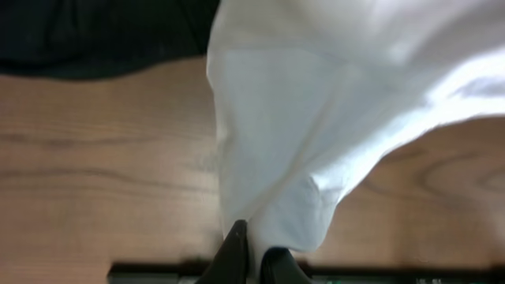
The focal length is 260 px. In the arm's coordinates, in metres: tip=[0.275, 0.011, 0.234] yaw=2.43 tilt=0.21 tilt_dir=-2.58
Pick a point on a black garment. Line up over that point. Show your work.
Black garment: at (71, 39)
Spot straight below the gripper: (242, 119)
Error right in the picture ~ -0.184 m
Error up in the picture ~ 0.094 m
Picture right, in the arm's axes = (cos(yaw), sin(yaw)) = (cos(2.43), sin(2.43)) = (-0.757, 0.653)
Picture up, in the arm's axes = (-sin(yaw), cos(yaw)) = (-0.653, -0.757)
Move = error right * picture right + error up * picture up = -0.184 * (-0.757, 0.653) + 0.094 * (-0.653, -0.757) = (0.078, -0.191) m
Target = tip + move = (0.275, 0.011) + (0.078, -0.191) = (0.353, -0.180) m
Length of the move = sqrt(0.078**2 + (-0.191)**2) = 0.206 m
Already lined up (within 0.02 m)? 0.206 >= 0.02, so no
